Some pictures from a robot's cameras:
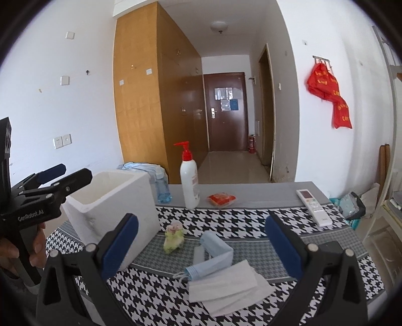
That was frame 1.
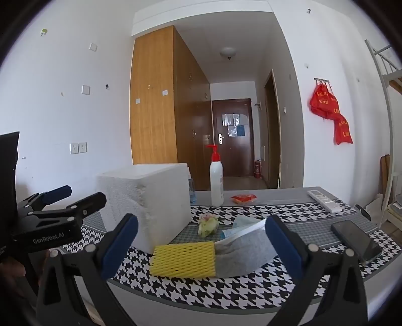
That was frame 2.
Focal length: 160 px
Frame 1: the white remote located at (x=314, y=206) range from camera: 35 cm
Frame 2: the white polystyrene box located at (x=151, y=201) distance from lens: 26 cm
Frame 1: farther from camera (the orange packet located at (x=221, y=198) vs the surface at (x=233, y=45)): the surface at (x=233, y=45)
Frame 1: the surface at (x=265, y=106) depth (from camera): 237 cm
